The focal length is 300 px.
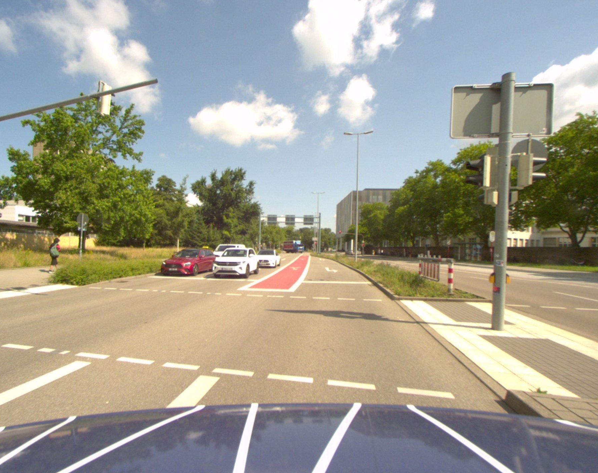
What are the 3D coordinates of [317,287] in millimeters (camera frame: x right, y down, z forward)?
(637, 2207, 13233)

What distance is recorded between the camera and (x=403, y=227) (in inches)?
2443

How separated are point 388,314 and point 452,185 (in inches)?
1898

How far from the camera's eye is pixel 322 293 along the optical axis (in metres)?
11.5

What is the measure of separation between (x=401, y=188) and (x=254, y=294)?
55.9 meters

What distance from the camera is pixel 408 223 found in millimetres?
57751

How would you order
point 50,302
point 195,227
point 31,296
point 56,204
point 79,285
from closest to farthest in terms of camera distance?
point 50,302, point 31,296, point 79,285, point 56,204, point 195,227

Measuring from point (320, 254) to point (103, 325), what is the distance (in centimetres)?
4767

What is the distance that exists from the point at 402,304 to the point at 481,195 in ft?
12.9

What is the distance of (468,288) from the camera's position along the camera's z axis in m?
13.2

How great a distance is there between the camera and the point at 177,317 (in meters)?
6.85

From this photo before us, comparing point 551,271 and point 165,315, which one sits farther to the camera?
point 551,271

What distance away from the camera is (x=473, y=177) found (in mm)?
6142

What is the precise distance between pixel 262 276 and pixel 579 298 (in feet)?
42.1

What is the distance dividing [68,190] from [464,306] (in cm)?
2663

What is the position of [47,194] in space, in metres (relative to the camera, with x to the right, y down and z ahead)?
(-19.33, -3.25, 20.79)

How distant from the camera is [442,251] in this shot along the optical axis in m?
60.1

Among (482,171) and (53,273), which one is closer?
(482,171)

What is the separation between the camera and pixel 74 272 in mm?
10895

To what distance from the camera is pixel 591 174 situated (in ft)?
116

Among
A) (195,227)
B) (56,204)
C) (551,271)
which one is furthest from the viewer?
(195,227)

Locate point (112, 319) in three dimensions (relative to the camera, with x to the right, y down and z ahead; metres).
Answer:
(-4.39, 1.94, 6.45)
